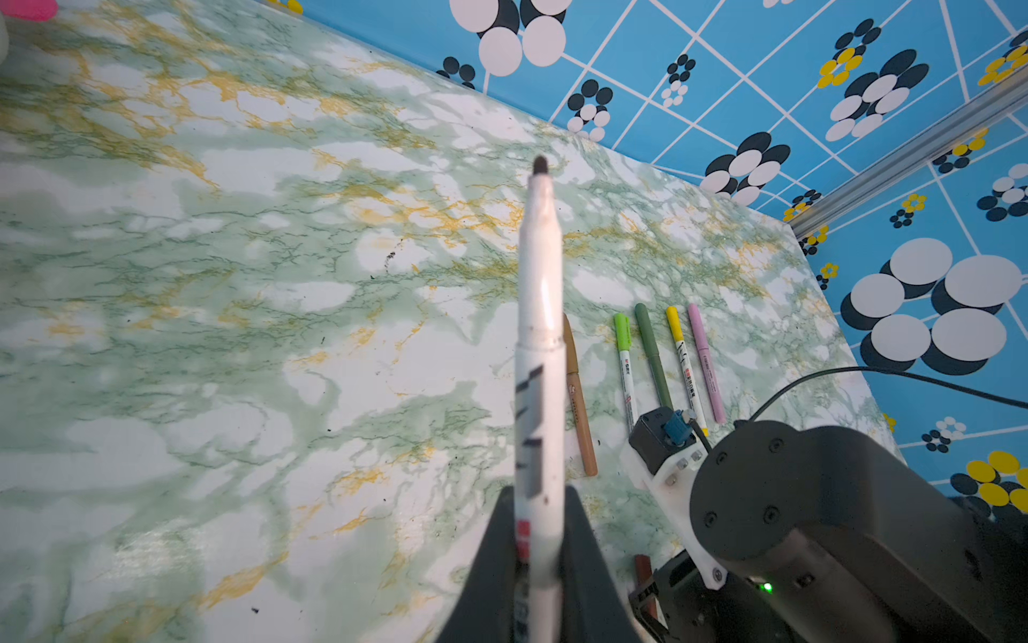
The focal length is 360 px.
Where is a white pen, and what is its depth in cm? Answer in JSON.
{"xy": [540, 394], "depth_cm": 7.2}
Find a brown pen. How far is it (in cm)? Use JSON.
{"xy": [583, 447], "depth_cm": 30.7}
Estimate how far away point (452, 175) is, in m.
0.38
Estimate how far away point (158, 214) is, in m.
0.24
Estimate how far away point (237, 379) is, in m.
0.22
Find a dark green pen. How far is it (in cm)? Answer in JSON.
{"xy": [640, 306], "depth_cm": 41.4}
